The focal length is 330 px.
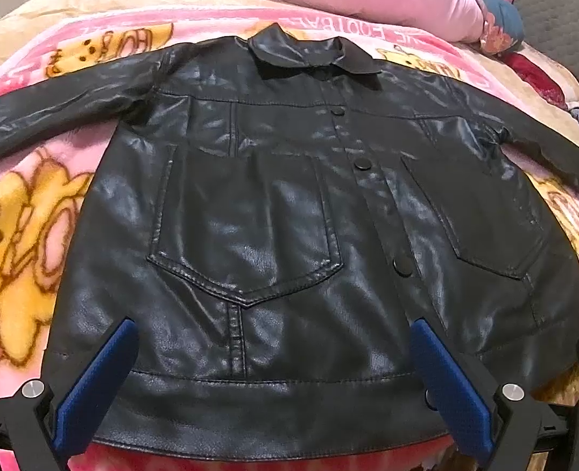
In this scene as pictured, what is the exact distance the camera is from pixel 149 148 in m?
0.265

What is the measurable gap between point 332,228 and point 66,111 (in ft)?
0.970

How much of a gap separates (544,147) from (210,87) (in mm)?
485

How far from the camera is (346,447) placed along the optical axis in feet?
0.470

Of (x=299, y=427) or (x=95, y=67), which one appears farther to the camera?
(x=95, y=67)

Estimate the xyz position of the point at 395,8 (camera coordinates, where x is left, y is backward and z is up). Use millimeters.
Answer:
(-313, -750, 643)

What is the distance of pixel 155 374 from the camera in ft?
0.496

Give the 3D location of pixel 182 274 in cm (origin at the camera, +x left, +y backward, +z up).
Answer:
(6.5, -19.4, -2.4)

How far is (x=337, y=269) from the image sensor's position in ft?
0.718

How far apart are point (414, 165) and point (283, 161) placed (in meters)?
0.136

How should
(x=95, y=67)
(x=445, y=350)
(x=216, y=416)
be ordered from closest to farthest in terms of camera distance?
(x=445, y=350) < (x=216, y=416) < (x=95, y=67)

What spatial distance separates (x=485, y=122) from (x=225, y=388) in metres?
0.460

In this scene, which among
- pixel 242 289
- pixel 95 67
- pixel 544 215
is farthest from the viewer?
pixel 95 67

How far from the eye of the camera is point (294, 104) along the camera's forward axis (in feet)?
1.236

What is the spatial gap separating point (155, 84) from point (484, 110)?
46.0cm

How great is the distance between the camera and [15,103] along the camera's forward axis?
0.277 meters

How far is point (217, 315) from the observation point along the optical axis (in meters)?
0.182

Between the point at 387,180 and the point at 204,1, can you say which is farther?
the point at 204,1

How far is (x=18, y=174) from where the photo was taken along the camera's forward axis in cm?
21.9

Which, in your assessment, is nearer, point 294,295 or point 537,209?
point 294,295

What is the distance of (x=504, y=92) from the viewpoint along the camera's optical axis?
607mm

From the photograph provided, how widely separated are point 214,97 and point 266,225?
0.209 metres

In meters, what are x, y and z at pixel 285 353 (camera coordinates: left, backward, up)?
(0.002, -0.174, -0.065)
